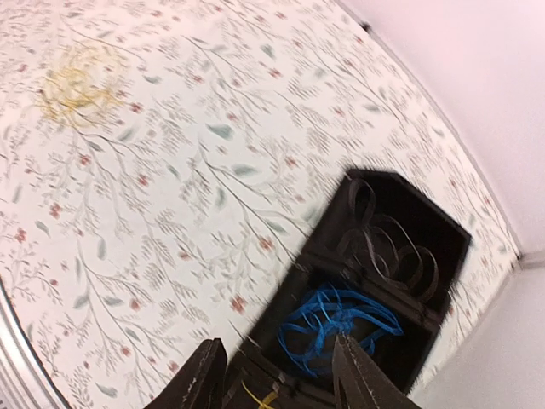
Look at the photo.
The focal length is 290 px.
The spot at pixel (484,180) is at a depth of 17.0 inches.
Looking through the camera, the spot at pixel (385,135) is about 15.8 inches away.
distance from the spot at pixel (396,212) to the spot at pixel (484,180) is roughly 10.2 inches
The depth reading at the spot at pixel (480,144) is 16.8 inches.
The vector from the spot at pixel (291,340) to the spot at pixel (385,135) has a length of 12.2 inches.
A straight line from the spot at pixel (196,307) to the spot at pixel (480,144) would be 20.7 inches long.
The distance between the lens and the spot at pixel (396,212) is 13.3 inches.
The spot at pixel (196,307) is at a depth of 11.6 inches.
